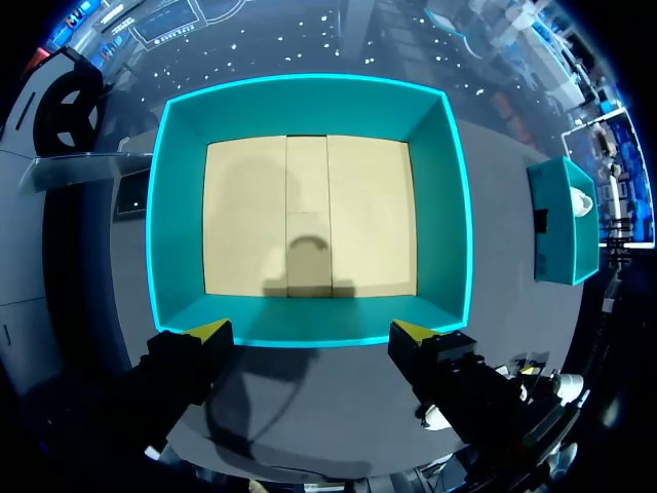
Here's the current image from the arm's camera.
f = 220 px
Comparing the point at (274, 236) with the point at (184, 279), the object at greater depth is the point at (274, 236).
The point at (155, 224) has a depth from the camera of 7.9 inches.
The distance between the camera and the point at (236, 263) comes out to 12.9 inches.
